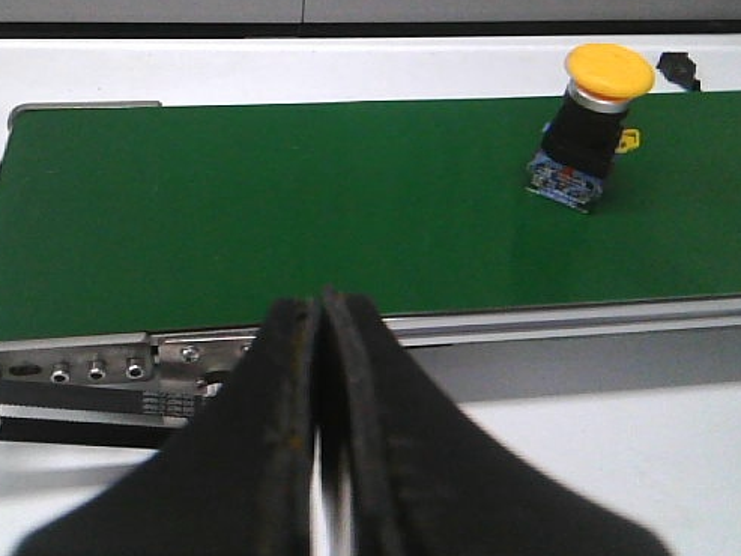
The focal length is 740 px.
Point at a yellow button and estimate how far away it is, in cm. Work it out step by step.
Location: (609, 72)
Endpoints: (568, 72), (653, 72)
Size in the image = 653 - 568 = 85 px
True size ≈ 3.7 cm
Distance = focal length · true size / size in the image = 740 · 3.7 / 85 = 32.2 cm
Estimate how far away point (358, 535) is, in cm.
6.8
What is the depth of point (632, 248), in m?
0.348
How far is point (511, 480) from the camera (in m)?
0.067
